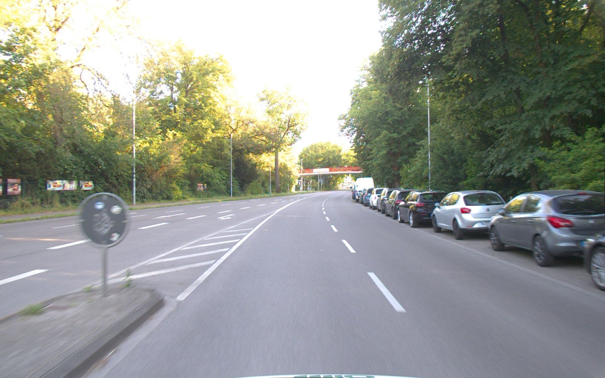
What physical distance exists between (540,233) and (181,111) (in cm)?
4907

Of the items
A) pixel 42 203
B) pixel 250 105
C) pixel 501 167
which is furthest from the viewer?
pixel 250 105

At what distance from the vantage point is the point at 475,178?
2622 cm

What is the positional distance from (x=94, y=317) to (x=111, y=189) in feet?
115

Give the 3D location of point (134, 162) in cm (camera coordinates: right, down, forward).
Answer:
(-1359, -177, 3990)

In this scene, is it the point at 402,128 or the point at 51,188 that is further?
the point at 402,128

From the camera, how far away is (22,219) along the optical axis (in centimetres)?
2521

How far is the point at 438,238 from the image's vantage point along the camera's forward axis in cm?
1630

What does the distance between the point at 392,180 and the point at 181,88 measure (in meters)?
26.9

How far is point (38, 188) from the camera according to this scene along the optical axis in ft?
99.0

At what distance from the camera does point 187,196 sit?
177ft

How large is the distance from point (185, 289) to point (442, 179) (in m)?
28.8

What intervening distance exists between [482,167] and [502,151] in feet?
16.7

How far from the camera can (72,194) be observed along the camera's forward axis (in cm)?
3368

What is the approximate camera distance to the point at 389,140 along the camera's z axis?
189 ft

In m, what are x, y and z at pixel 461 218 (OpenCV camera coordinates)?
(4.70, 0.94, 15.50)

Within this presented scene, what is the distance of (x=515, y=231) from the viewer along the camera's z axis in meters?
11.8

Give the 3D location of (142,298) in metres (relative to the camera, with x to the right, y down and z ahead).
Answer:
(-2.16, 1.40, 6.68)

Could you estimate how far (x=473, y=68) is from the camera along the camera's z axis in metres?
21.7

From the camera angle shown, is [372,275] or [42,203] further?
[42,203]

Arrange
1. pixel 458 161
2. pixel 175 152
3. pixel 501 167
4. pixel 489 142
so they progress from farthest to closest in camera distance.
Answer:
pixel 175 152, pixel 458 161, pixel 489 142, pixel 501 167

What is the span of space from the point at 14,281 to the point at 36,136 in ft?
83.0
